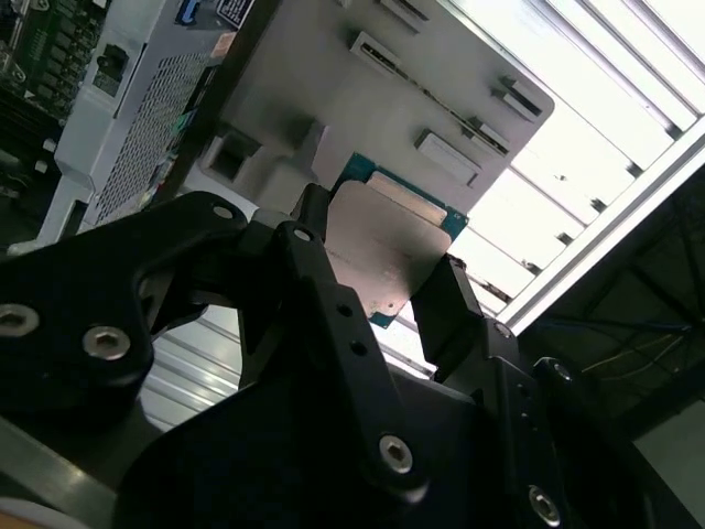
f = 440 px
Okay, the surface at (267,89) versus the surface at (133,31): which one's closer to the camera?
the surface at (133,31)
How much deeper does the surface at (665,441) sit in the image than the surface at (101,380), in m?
about 1.130 meters
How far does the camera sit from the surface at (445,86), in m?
about 0.333 meters
